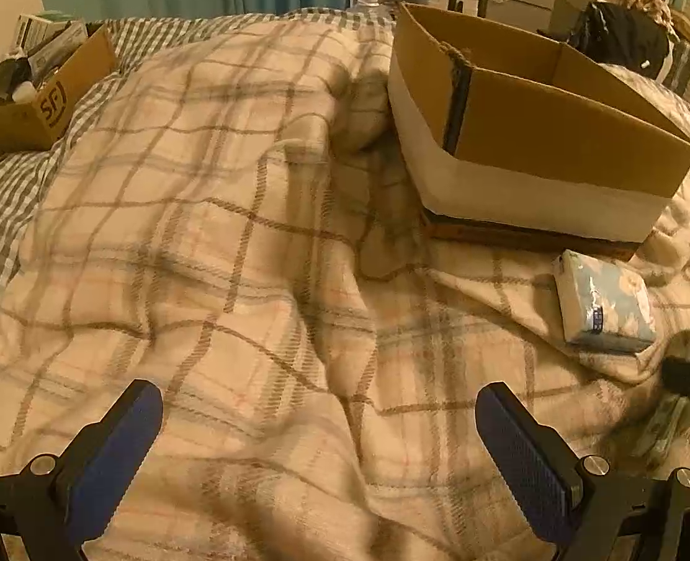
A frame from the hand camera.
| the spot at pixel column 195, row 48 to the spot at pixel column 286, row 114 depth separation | 0.087 m |
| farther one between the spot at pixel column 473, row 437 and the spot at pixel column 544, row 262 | the spot at pixel column 544, row 262 |
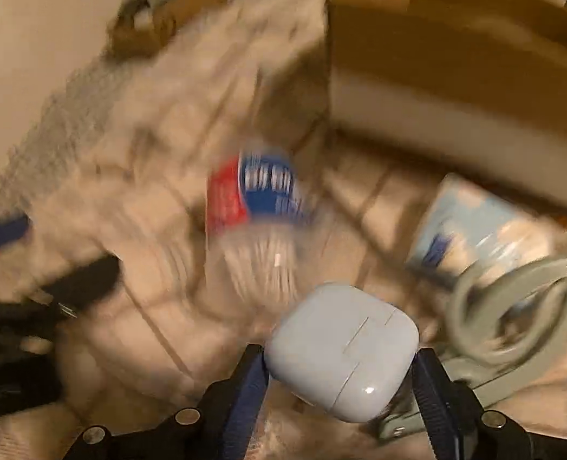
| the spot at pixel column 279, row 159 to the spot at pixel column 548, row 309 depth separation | 0.078 m |
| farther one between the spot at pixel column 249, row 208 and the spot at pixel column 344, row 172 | the spot at pixel column 344, row 172 |
